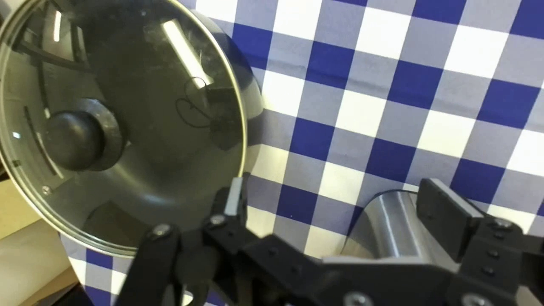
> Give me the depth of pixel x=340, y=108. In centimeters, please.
33.3 cm from the camera.
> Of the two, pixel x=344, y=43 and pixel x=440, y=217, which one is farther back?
That's pixel x=344, y=43.
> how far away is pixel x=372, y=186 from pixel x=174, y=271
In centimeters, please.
I get 29.0 cm.
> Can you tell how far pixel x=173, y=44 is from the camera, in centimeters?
Around 25.7 cm.
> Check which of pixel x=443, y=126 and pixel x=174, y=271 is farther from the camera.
Pixel x=443, y=126 is further.
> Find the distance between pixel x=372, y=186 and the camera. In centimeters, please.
Roughly 34.8 cm.
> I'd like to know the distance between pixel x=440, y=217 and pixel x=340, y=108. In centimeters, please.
They're about 20.8 cm apart.
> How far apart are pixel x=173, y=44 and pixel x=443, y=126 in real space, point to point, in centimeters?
It comes to 27.0 cm.
